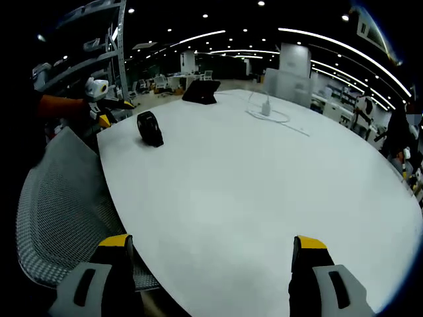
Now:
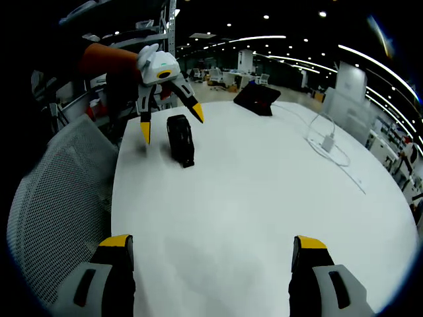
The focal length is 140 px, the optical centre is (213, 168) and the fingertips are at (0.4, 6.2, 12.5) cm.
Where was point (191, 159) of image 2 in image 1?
[161, 140]
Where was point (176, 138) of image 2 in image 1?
[148, 127]
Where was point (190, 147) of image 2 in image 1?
[158, 132]
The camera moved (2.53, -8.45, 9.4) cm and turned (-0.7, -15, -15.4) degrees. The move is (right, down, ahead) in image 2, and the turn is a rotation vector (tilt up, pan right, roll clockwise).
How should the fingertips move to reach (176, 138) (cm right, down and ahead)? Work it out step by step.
In image 1: (148, 127)
Lens distortion: too large to triangulate
Estimated depth ≈ 26.9 cm
Right of the camera ≈ -7.2 cm
Down from the camera ≈ -6.0 cm
From the fingertips = (right, down, depth) − fingertips = (-7.2, -6.0, 26.9) − (0.4, 6.2, 12.5) = (-7.6, -12.2, 14.4) cm
Between the fingers? no
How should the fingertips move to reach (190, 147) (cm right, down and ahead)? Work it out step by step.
In image 1: (158, 132)
Lens distortion: too large to triangulate
Estimated depth ≈ 28.2 cm
Right of the camera = (x − centre x) × depth ÷ focal length = (190 − 213) × 28.2 ÷ 140 = -4.6 cm
Down from the camera = (y − centre y) × depth ÷ focal length = (147 − 168) × 28.2 ÷ 140 = -4.2 cm
From the fingertips = (right, down, depth) − fingertips = (-4.6, -4.2, 28.2) − (0.4, 6.2, 12.5) = (-5.0, -10.4, 15.7) cm
Between the fingers? no
